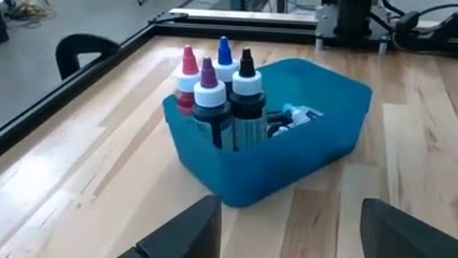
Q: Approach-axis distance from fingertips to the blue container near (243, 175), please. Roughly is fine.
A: Looks like 212 millimeters.
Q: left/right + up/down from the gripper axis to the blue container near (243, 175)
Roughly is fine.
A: Move the gripper 26 millimeters left and 81 millimeters down.
